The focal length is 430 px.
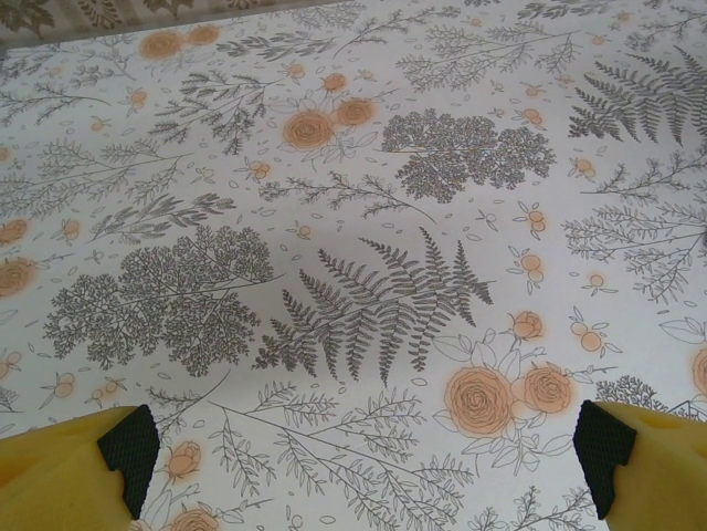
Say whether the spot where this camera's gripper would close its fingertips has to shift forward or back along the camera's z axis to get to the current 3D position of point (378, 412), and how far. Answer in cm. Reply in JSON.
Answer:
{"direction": "forward", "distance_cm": 15.9}

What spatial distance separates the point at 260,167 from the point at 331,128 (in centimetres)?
6.6

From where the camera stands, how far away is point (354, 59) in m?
0.380

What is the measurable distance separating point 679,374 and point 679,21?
324 millimetres

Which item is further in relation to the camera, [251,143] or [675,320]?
[251,143]

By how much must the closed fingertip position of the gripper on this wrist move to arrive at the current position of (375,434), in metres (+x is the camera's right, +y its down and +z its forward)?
(0.008, 0.063, 0.154)

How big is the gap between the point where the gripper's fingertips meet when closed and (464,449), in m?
0.174

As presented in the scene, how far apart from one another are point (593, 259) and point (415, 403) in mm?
155

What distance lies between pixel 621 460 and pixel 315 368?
0.203m

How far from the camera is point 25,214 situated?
12.81 inches

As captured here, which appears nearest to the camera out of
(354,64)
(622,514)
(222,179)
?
(622,514)

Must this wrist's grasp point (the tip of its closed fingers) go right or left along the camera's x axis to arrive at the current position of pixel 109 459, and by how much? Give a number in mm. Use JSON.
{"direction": "left", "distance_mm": 47}

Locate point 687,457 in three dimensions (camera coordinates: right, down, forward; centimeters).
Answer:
(5.1, 3.0, 6.6)

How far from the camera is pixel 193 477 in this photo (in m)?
0.242

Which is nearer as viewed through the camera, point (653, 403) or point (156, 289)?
point (653, 403)

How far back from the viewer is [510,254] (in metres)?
0.292

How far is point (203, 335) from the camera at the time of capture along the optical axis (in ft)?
0.911

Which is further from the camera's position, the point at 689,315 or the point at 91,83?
the point at 91,83

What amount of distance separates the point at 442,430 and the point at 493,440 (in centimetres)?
2.9

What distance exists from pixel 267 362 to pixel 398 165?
173mm

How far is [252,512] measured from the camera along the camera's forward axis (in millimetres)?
234

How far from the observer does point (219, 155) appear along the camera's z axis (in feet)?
1.118

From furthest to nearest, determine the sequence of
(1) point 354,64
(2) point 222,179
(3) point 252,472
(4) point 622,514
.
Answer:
(1) point 354,64 > (2) point 222,179 > (3) point 252,472 > (4) point 622,514

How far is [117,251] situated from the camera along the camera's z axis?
0.308 meters

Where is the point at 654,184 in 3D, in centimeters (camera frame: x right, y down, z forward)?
(21.7, -6.0, 31.1)

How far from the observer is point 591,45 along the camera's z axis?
0.374 meters

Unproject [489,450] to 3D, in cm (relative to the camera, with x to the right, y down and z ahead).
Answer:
(7.5, 10.4, 24.1)
